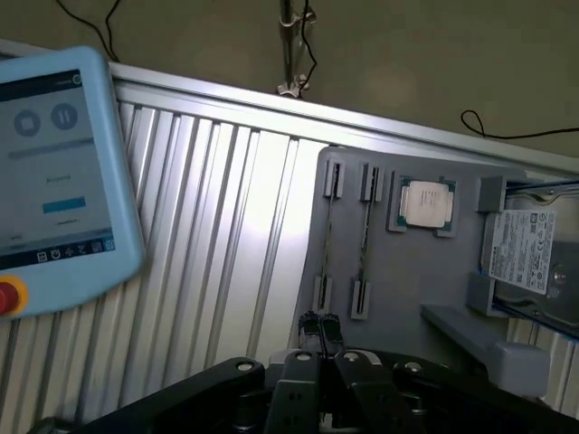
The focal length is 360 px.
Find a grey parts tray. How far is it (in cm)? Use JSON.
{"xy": [417, 266], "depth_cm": 34.4}
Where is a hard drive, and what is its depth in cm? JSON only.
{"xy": [529, 257], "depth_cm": 26.9}
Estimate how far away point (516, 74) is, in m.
1.19
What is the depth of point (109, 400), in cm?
35.2
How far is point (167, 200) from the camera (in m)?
0.35
